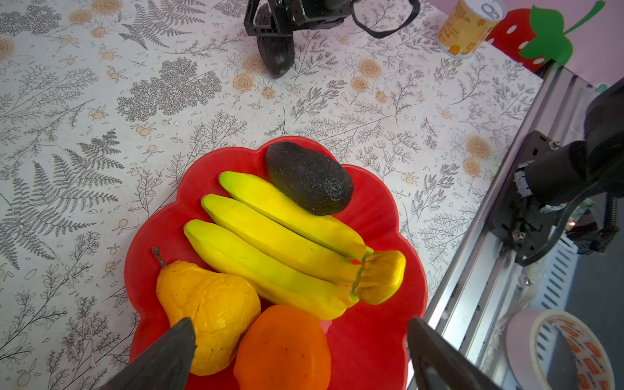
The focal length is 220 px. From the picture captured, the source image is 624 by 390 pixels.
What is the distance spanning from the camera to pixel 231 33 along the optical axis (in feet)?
1.120

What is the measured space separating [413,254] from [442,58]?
0.360 m

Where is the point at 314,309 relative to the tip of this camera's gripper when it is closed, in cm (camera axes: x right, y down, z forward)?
(0.7, 3.9, 9.4)

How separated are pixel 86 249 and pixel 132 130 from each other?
13.5 cm

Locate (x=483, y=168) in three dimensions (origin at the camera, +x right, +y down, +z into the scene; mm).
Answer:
(256, -41, 314)

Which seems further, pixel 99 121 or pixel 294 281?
pixel 99 121

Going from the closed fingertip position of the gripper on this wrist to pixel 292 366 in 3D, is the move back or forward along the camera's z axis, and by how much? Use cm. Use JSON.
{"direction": "forward", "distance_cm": 4.8}

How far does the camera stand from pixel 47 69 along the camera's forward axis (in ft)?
0.928

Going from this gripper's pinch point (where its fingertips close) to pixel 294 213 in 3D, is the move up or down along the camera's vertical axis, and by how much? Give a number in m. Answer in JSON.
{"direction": "up", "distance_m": 0.037}

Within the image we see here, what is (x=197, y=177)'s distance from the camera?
21.1 centimetres

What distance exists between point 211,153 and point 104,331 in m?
0.182

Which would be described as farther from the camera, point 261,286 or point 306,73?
point 306,73

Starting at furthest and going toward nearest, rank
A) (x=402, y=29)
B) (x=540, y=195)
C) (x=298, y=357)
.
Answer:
1. (x=402, y=29)
2. (x=540, y=195)
3. (x=298, y=357)

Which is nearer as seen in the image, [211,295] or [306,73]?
[211,295]

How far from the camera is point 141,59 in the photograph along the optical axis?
0.305 metres

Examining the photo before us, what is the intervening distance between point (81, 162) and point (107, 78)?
0.384 ft

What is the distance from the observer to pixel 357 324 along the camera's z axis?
0.208 meters

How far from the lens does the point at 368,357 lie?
187mm

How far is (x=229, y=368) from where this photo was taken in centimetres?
18.0

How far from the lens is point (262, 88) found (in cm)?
31.3

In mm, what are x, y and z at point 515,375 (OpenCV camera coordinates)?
(212, 167, 219)

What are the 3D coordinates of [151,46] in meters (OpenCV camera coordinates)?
(-0.224, -0.206, 0.314)

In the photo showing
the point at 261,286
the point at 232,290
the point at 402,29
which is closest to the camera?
the point at 232,290

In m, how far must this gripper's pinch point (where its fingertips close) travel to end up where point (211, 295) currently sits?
0.098

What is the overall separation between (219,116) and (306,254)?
209mm

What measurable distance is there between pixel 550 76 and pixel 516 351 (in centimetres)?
46.1

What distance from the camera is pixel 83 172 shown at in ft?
0.802
